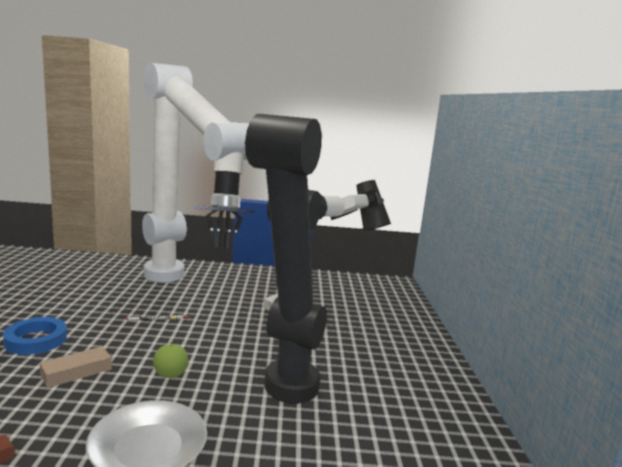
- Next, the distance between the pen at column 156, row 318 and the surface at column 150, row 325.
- about 2.9 cm
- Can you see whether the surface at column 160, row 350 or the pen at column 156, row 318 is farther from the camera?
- the pen at column 156, row 318
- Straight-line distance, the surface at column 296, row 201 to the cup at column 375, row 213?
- about 49.1 cm
